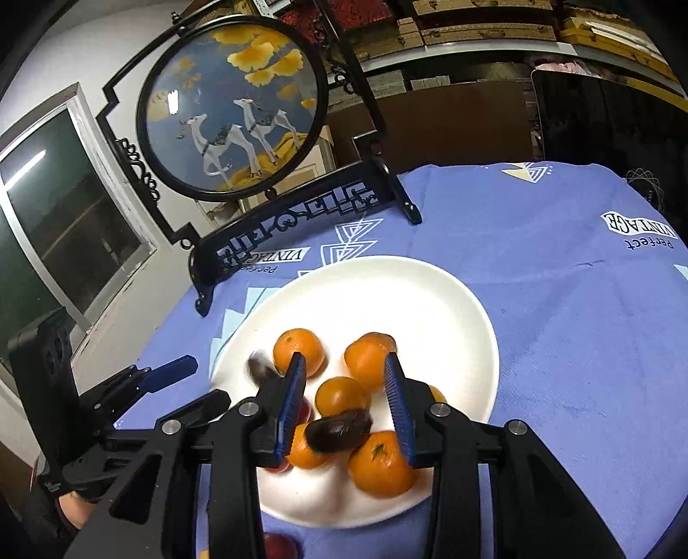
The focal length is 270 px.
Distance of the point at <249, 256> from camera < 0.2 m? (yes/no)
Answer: no
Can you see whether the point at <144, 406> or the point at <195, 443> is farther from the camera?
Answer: point at <144, 406>
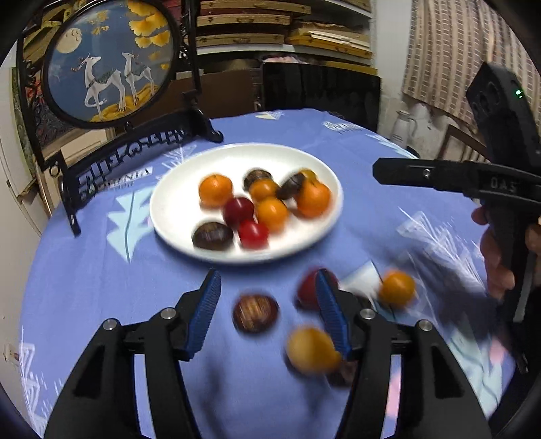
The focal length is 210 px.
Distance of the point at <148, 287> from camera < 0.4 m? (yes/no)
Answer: yes
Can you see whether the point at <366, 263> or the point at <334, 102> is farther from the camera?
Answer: point at <334, 102>
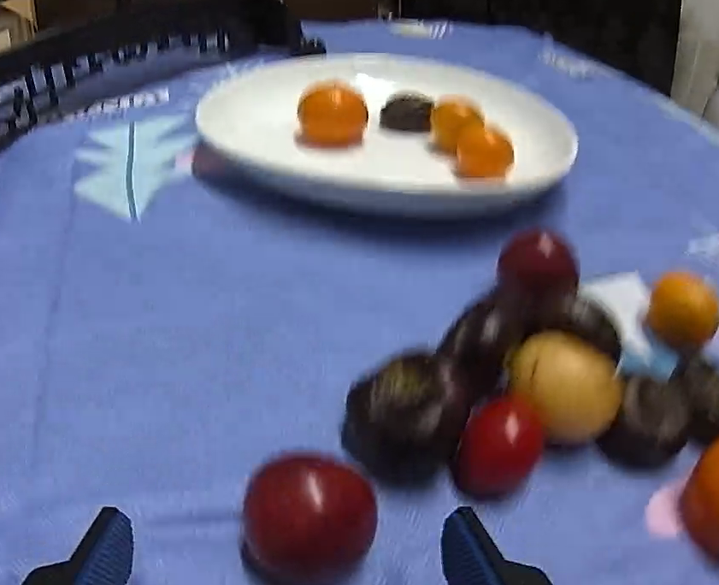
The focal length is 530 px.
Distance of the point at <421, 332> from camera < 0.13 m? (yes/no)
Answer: no
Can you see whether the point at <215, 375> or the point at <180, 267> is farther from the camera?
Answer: point at <180, 267>
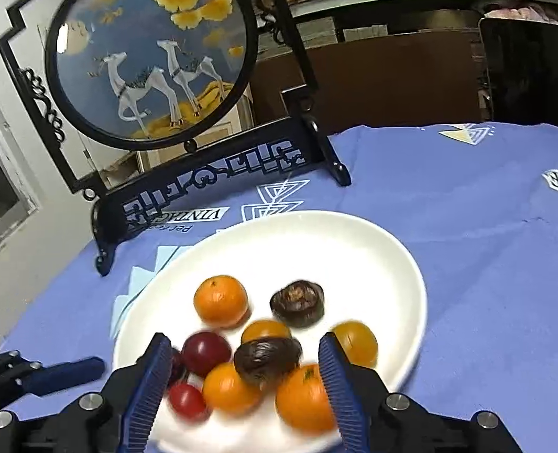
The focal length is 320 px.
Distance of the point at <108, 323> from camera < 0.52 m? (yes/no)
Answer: yes
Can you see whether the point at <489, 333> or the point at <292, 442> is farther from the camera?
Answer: point at <489, 333>
